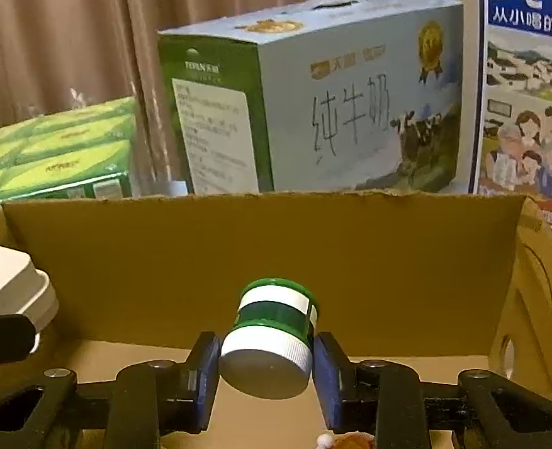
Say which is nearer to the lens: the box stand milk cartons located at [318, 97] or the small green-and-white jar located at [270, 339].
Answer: small green-and-white jar
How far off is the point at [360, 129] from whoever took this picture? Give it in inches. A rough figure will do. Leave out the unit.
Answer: 14
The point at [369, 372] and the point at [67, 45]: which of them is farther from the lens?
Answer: point at [67, 45]
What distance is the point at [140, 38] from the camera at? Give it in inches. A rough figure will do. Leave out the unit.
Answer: 48
